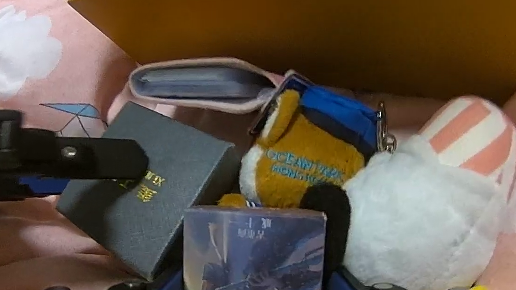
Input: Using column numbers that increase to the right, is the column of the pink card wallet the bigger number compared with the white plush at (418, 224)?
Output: no
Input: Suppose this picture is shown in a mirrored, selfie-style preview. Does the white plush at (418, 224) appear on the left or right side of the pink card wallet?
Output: left
